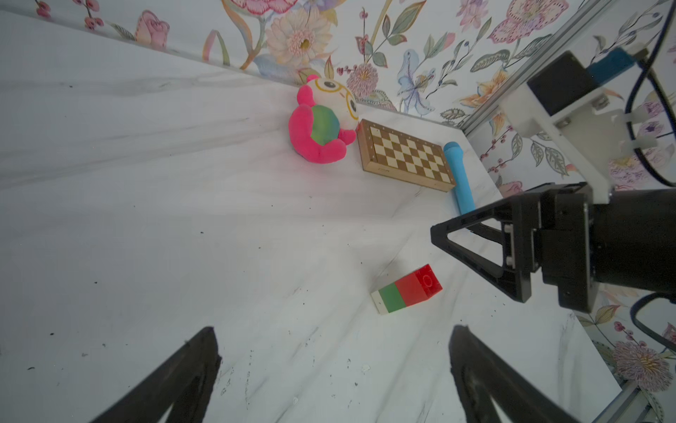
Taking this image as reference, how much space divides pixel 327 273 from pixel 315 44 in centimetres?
45.8

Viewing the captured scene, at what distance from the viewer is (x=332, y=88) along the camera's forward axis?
0.441 metres

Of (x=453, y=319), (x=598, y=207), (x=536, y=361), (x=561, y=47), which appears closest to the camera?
(x=598, y=207)

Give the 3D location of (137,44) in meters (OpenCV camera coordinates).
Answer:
(-0.363, -0.279, 0.434)

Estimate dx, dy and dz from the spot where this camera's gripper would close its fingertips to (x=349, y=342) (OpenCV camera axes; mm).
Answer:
(19, 114, 212)

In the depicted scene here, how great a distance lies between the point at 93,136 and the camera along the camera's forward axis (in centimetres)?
30.0

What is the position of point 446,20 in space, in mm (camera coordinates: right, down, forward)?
(261, -406, 553)

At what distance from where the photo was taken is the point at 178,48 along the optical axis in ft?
1.494

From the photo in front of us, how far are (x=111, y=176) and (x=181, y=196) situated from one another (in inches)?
3.01

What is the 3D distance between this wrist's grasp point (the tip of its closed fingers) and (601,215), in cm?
17.0

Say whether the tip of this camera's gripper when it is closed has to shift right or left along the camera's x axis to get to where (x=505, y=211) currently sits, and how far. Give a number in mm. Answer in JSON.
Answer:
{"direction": "right", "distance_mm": 111}

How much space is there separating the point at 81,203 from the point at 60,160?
61 millimetres

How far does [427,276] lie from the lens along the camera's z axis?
0.279 meters

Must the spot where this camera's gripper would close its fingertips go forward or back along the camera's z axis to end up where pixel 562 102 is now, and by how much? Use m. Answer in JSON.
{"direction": "forward", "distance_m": 0.049}

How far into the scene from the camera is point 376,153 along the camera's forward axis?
1.587 ft

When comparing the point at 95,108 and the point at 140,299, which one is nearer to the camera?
the point at 140,299

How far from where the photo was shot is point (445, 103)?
2.471 feet

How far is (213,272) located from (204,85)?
0.321 metres

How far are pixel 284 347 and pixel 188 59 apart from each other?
48.8 centimetres

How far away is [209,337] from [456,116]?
0.920m

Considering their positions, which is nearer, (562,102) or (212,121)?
(562,102)

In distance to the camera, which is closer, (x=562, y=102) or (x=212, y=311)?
(x=562, y=102)

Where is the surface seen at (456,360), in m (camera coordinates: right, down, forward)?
(0.047, 0.055, 0.091)

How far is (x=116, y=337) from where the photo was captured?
0.724ft

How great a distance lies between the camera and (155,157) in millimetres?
320

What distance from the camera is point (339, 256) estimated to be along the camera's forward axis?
0.365m

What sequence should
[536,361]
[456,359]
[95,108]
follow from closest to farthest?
[456,359], [95,108], [536,361]
